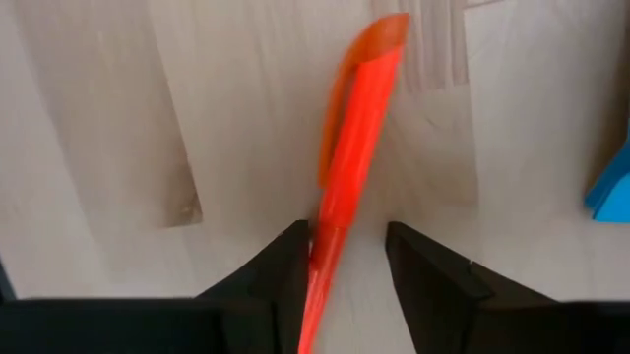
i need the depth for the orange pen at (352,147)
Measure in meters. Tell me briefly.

Estimated at 0.091 m.

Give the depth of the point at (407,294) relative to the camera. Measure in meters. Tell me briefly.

0.089 m.

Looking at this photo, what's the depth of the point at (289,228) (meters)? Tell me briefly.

It's roughly 0.097 m from the lens.

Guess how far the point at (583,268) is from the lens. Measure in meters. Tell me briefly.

Around 0.097 m.

